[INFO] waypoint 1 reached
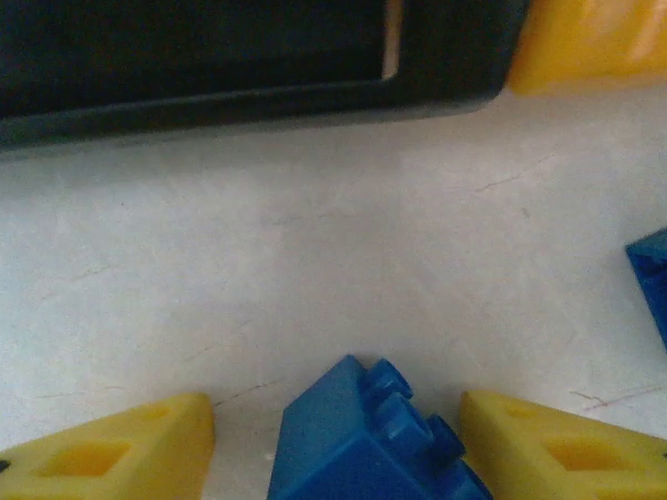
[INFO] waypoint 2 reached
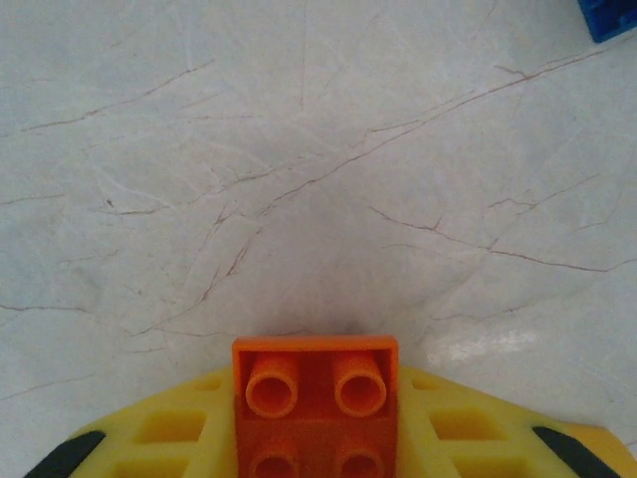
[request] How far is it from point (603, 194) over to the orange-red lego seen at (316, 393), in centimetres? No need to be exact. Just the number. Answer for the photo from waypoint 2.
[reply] 8
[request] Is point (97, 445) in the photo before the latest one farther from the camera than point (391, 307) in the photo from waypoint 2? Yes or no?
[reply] no
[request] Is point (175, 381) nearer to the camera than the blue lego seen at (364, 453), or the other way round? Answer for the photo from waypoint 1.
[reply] blue lego seen at (364, 453)
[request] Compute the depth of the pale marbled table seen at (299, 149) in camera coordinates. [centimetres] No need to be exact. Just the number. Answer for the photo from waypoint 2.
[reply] 9
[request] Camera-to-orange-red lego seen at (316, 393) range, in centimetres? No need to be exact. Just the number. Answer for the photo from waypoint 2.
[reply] 8
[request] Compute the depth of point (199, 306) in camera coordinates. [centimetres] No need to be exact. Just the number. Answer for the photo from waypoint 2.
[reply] 9
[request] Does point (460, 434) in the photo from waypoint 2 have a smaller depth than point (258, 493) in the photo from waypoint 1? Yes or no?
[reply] yes
